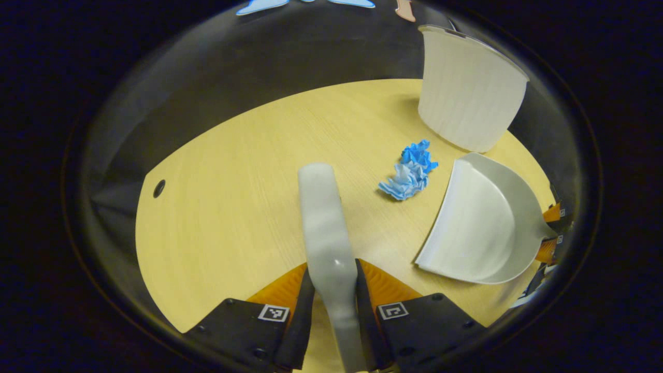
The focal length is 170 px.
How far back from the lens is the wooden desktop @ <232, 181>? 8.2in.
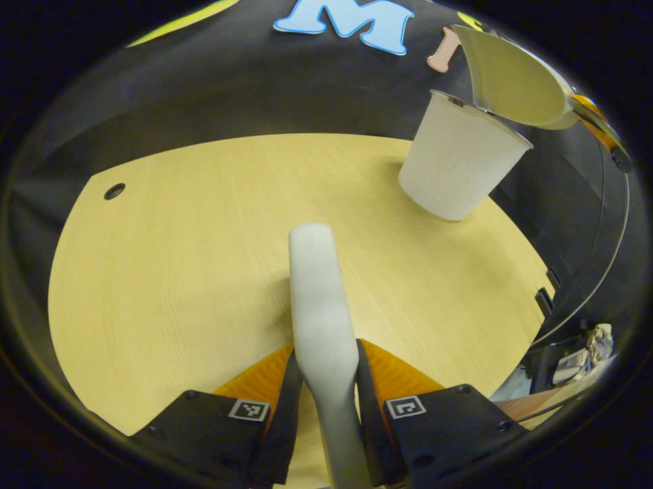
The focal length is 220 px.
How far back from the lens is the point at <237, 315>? 9.6in.
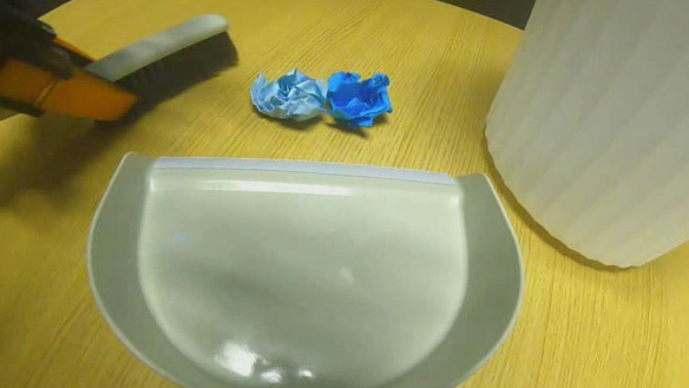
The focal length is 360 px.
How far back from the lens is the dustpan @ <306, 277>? 6.7in.
